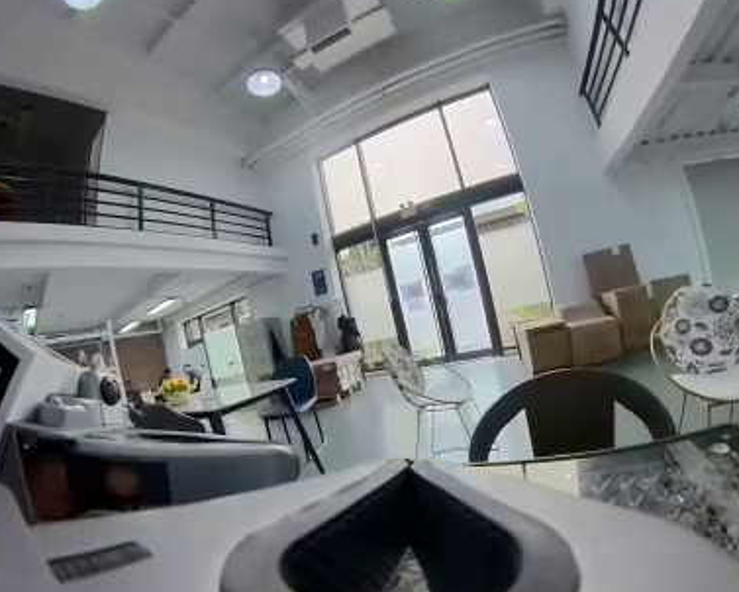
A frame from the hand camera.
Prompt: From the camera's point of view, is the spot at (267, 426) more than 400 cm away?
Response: No

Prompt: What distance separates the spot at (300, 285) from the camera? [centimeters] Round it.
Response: 486 cm

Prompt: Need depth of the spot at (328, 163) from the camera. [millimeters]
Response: 4908 mm

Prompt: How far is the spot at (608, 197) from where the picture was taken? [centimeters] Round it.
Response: 274 cm

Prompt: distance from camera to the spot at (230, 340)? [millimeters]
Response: 5493 mm

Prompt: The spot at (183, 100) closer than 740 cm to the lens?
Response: Yes

